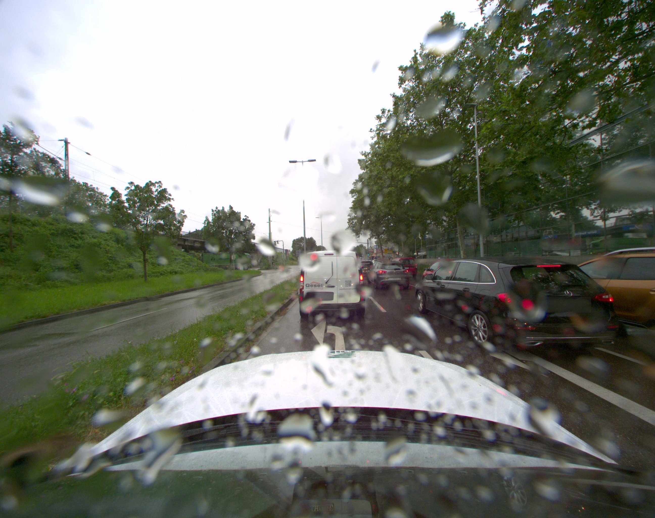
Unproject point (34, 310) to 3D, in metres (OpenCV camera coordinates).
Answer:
(-10.14, 1.78, 8.34)

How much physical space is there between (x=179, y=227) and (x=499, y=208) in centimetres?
2287

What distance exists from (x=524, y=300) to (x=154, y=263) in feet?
97.9

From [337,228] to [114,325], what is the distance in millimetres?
6976

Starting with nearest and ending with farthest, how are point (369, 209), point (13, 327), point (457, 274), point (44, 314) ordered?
point (457, 274) < point (13, 327) < point (44, 314) < point (369, 209)

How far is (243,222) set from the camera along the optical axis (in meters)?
31.5

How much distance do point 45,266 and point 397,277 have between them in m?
21.3

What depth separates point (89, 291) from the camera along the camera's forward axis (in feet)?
43.8

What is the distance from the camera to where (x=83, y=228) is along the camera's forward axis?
2413 cm

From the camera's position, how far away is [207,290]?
18.7 meters

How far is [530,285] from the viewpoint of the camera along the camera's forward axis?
3680mm

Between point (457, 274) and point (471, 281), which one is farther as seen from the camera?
point (457, 274)

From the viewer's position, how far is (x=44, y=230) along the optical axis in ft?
64.4

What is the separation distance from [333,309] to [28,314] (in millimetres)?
10208

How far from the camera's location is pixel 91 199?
64.0 m

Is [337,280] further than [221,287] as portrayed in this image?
No

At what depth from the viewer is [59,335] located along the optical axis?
888 centimetres

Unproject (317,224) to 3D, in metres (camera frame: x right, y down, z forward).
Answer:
(-0.37, -0.82, 6.17)

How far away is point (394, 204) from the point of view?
2007 centimetres

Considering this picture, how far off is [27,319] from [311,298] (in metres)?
9.38

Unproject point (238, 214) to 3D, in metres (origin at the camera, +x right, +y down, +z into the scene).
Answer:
(-12.06, -5.47, 31.48)

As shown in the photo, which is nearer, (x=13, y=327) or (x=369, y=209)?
(x=13, y=327)

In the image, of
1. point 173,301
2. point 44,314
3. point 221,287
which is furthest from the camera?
point 221,287
